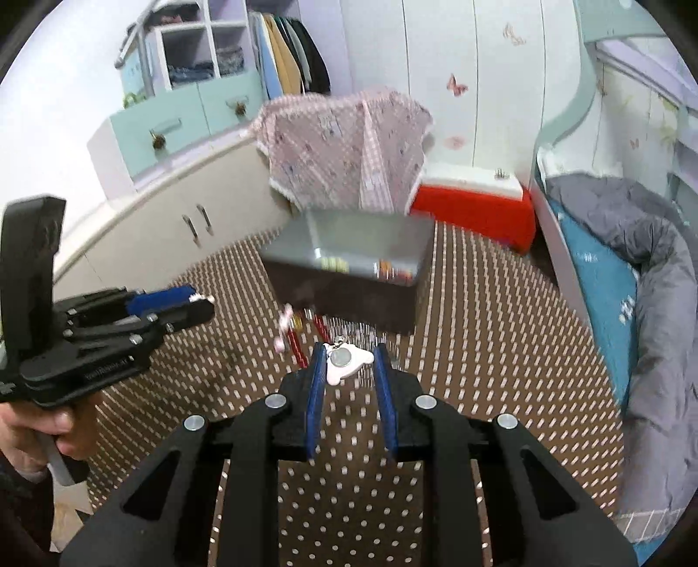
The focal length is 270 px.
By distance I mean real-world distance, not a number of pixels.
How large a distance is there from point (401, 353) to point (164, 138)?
3.035 feet

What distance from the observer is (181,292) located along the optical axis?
0.181 m

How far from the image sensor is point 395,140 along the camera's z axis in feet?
3.378

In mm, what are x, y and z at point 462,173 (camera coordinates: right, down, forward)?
(629, -611, 1301)

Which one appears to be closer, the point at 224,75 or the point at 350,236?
the point at 350,236

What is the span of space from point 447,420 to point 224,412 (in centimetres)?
19.4

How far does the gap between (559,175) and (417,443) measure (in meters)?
1.464

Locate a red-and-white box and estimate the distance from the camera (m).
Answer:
(474,200), 1.205 m

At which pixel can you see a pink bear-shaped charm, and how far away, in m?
(347, 364), 0.124 m

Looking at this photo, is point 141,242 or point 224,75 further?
point 224,75

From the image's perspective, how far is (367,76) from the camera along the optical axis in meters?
1.227

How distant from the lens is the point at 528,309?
22.7cm

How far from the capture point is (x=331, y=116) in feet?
2.752

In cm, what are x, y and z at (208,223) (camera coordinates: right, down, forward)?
(-48.4, -21.1, 83.3)

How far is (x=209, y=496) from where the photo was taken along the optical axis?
1.78 inches

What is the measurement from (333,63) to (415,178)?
849 mm

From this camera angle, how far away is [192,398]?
20.0 cm

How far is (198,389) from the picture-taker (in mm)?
207

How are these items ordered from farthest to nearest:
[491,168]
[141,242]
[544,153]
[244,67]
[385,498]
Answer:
[491,168], [544,153], [244,67], [141,242], [385,498]
